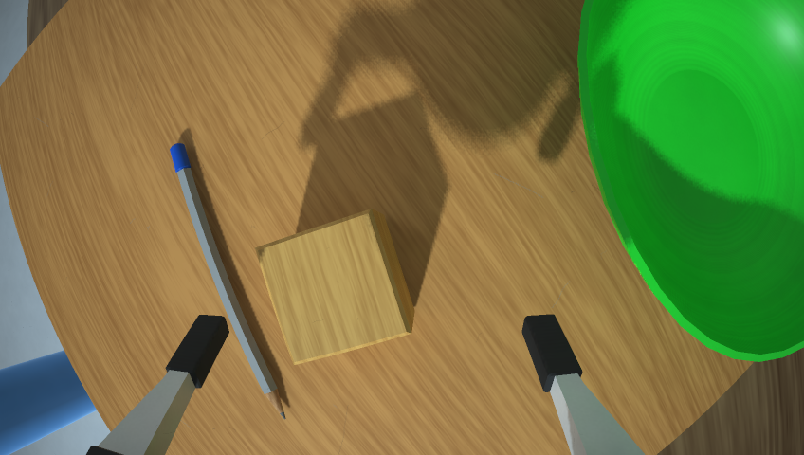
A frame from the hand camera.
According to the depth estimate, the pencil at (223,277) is 16.8 centimetres from the camera.
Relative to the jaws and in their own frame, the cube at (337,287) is 1.2 centimetres left, 0.5 centimetres up and 1.4 centimetres forward.
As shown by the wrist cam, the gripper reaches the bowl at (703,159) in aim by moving up.
